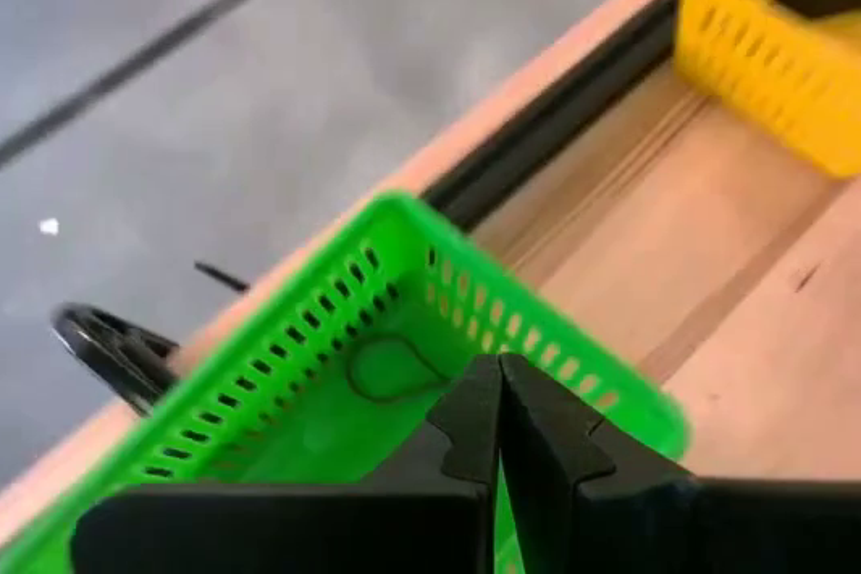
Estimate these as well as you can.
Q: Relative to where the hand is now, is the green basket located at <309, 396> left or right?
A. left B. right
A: A. left
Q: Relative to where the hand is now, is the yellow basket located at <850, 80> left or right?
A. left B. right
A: B. right
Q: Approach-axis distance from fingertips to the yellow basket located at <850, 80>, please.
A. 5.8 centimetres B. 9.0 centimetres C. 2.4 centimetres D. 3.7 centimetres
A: B. 9.0 centimetres
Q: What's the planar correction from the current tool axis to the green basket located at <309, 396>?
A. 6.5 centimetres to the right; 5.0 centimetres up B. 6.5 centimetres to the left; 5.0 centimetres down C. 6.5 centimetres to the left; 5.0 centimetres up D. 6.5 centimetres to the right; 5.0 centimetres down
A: B. 6.5 centimetres to the left; 5.0 centimetres down
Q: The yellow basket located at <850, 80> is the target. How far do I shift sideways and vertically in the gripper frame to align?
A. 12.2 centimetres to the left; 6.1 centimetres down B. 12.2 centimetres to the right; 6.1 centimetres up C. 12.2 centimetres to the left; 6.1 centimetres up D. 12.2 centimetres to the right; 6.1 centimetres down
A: B. 12.2 centimetres to the right; 6.1 centimetres up
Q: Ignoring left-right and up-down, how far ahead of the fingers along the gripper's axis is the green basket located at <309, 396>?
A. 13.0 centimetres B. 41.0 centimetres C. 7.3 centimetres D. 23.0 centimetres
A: C. 7.3 centimetres
